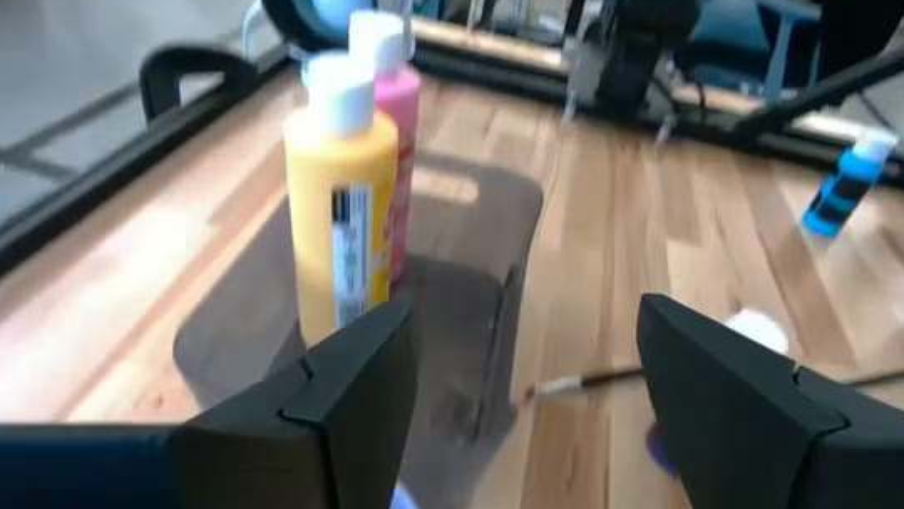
### To slide the white cap near 377,27 toward the dark blue bottle near 861,166, which way should I push it, left or right, from the camera's view?
right

### If the dark blue bottle near 861,166 were moved to the other side of the white cap near 377,27, which way would it travel in the picture, right or left?
left

